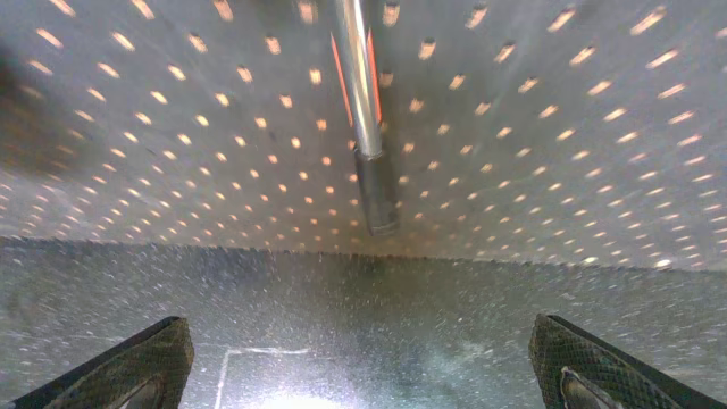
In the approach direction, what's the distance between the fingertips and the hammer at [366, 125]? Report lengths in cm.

7.3

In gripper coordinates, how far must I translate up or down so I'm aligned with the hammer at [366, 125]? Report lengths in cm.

3.3 up

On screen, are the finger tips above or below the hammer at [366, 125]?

below

